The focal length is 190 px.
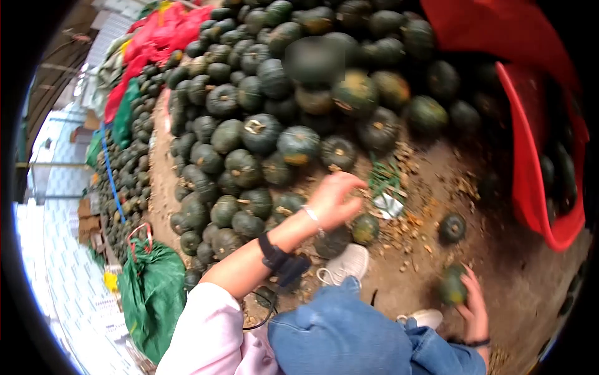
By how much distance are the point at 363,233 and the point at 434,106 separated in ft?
1.146

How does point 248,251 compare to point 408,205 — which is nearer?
point 248,251

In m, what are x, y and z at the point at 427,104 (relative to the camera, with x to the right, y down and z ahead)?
(0.276, -0.180, 0.349)

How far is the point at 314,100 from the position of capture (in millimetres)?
410

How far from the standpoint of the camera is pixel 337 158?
0.462m

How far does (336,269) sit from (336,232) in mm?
120

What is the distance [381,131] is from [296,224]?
0.967 feet

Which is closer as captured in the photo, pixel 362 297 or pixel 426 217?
pixel 426 217

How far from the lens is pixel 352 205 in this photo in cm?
31.3

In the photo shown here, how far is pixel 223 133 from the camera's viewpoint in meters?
0.504

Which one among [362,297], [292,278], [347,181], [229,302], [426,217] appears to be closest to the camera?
[229,302]

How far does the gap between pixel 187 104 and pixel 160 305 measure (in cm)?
86.8

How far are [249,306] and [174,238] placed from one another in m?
0.567

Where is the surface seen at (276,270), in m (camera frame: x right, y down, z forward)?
(-0.050, 0.140, 0.286)

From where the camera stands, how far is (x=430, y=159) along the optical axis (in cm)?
42.5

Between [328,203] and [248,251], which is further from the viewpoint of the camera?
[328,203]

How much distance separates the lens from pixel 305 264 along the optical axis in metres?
0.312

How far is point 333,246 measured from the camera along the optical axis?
0.427 metres

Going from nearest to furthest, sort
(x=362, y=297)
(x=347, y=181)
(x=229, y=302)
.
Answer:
(x=229, y=302) → (x=347, y=181) → (x=362, y=297)

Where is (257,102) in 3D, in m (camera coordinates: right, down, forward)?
(-0.139, -0.228, 0.496)

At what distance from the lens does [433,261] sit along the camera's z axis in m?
0.411

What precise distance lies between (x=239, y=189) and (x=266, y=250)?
1.040 ft

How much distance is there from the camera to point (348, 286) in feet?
1.288
